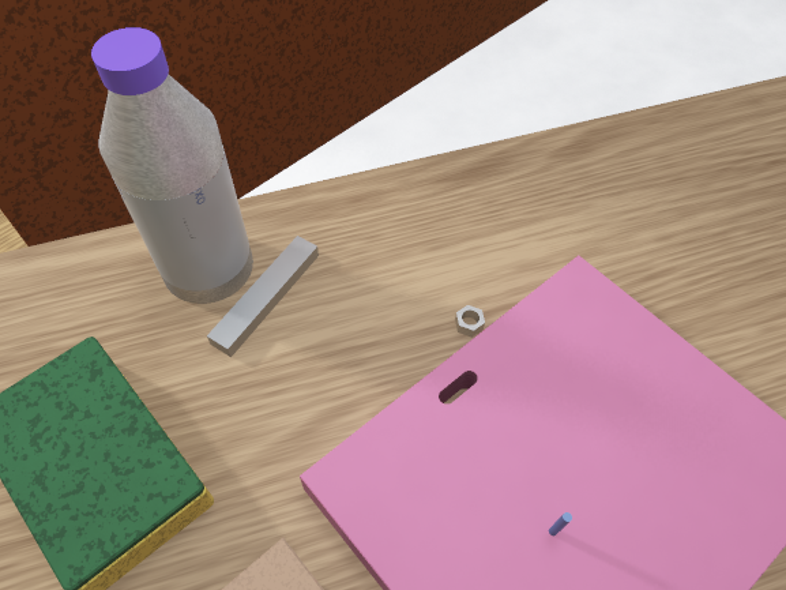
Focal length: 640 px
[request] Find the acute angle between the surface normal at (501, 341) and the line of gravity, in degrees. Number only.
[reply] 0
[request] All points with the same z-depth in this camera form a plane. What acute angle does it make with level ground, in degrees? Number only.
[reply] 33
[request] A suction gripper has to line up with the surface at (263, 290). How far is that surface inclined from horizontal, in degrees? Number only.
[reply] 0
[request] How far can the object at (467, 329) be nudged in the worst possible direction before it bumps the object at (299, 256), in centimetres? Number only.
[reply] 10.0
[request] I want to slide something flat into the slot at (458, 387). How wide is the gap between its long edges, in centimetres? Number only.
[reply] 0.9
